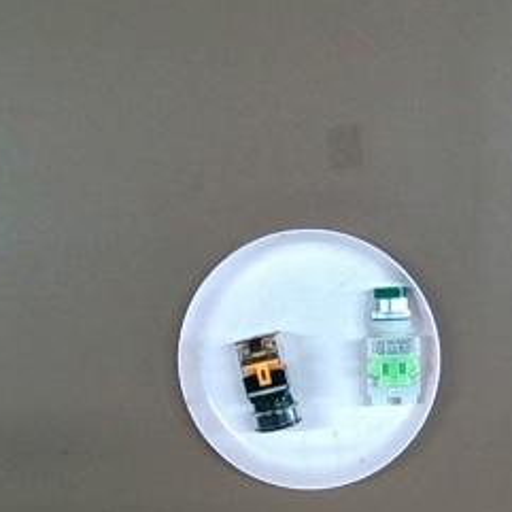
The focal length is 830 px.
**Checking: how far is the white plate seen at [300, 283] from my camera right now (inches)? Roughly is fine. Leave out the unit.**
23

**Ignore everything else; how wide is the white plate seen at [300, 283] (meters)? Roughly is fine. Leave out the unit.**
0.18

